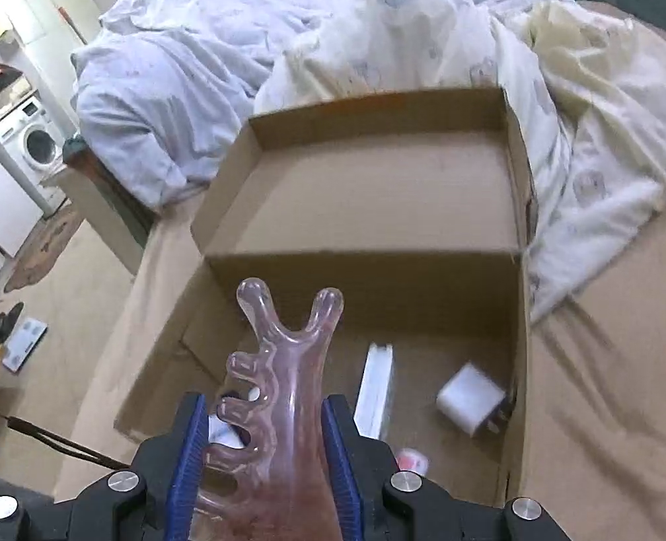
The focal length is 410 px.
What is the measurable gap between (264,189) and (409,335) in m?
0.204

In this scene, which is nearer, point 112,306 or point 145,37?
point 145,37

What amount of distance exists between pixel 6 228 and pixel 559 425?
9.559 ft

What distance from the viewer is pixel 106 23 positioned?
96.0 centimetres

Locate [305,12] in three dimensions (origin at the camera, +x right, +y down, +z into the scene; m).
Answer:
(-0.046, -0.715, 0.959)

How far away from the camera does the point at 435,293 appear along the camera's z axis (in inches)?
12.69

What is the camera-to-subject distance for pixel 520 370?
9.36 inches

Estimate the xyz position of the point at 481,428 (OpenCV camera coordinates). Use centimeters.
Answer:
(12.0, 11.8, 28.4)

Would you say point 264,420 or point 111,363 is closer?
point 264,420

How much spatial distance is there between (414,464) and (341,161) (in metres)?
0.287

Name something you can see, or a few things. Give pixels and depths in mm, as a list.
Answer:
- long white pack [374,386]: 295 mm
- white charger plug [468,396]: 285 mm
- open cardboard box [362,267]: 324 mm

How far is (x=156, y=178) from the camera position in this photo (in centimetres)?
58.2

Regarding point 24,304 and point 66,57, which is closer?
point 24,304

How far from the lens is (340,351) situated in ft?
1.233

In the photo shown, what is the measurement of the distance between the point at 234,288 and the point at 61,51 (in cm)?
339.2

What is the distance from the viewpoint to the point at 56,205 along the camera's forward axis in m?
2.423

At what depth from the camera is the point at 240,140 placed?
17.07 inches

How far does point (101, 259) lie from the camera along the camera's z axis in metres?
1.638
